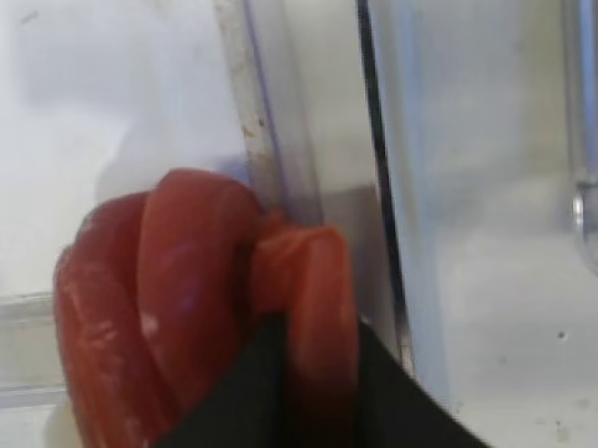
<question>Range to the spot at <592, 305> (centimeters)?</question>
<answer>approx. 15.7 centimeters</answer>
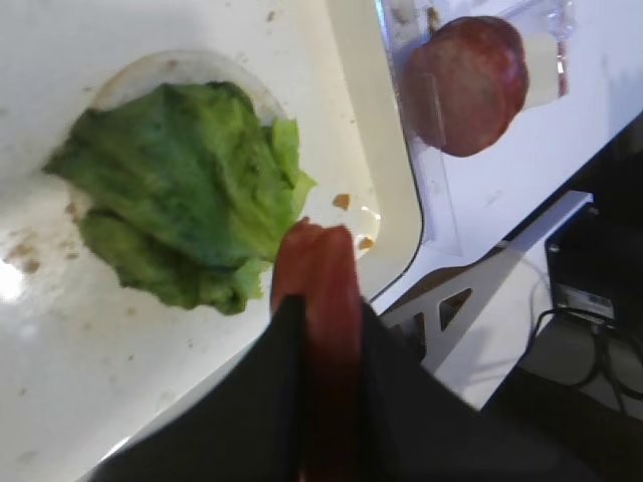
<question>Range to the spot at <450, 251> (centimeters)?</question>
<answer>approx. 34.2 centimeters</answer>
